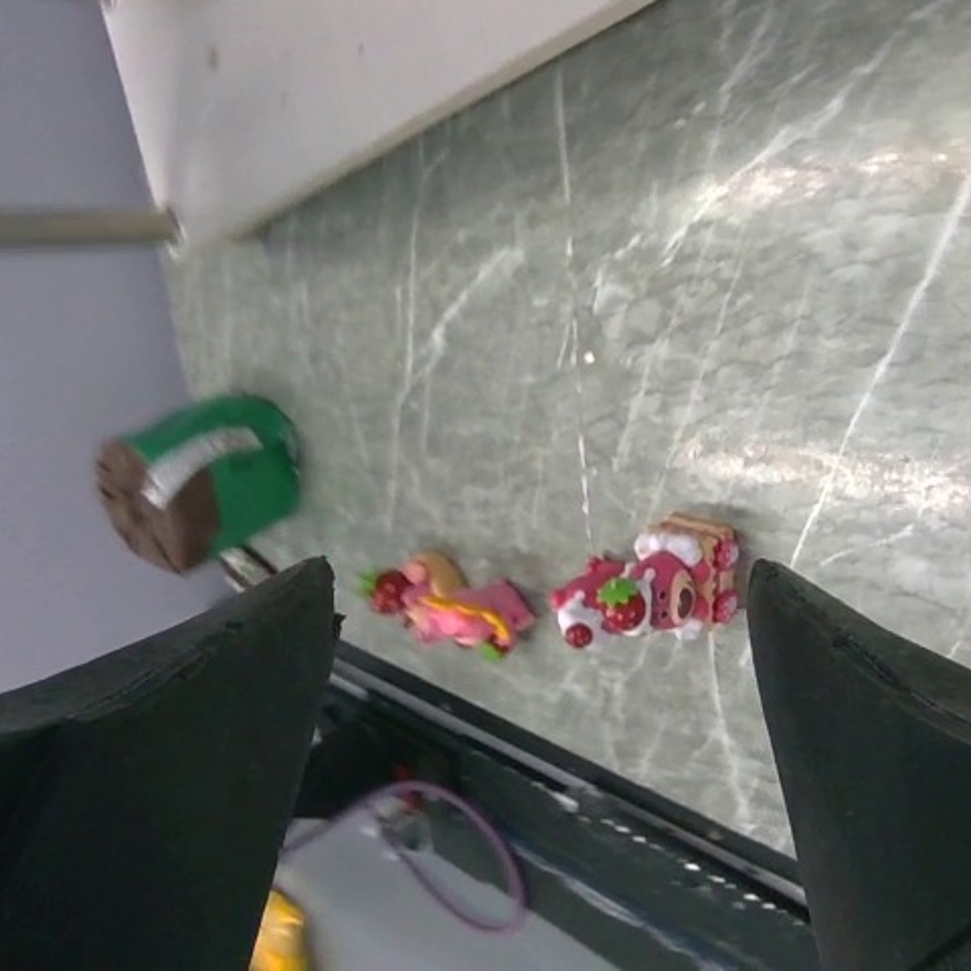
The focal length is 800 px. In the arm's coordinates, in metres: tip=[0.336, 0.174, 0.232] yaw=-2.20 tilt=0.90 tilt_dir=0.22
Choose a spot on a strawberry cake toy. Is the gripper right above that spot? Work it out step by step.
Strawberry cake toy: at (676, 585)
Where the gripper would land: (954, 392)
Gap right in the image ≈ -0.092 m
Gap up in the image ≈ -0.096 m
Image right, in the arm's axes = (cos(yaw), sin(yaw)) = (cos(-2.20), sin(-2.20)) = (-0.589, -0.808)
Image up, in the arm's axes = (-sin(yaw), cos(yaw)) = (0.808, -0.589)
Move = gap right × image right + gap up × image up = -0.092 × (-0.589, -0.808) + (-0.096) × (0.808, -0.589) = (-0.023, 0.131) m
Target = tip + move = (0.336, 0.174) + (-0.023, 0.131) = (0.313, 0.305) m
Length of the move = √((-0.023)² + 0.131²) = 0.133 m
Lined up (within 0.02 m)? 0.133 ≥ 0.02, so no
